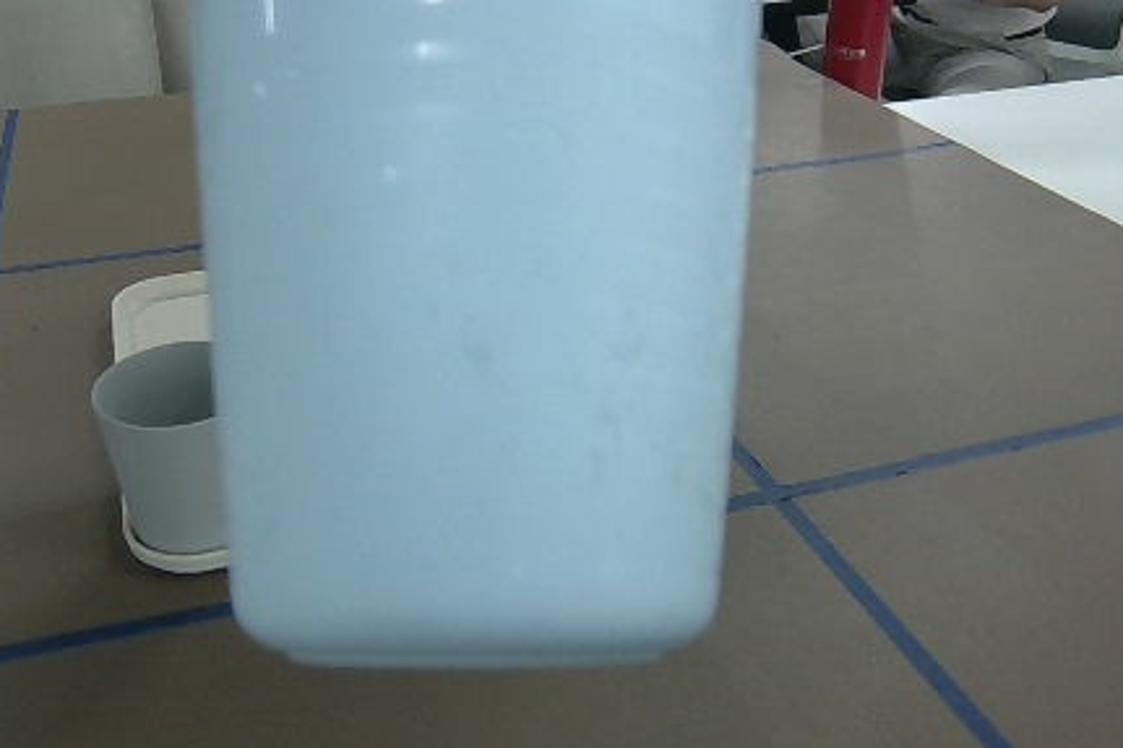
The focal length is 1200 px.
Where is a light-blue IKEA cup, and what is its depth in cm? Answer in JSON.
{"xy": [475, 79], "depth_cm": 13.4}
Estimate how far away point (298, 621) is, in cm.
14.0
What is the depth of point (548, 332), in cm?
13.5
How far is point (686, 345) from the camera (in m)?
0.144
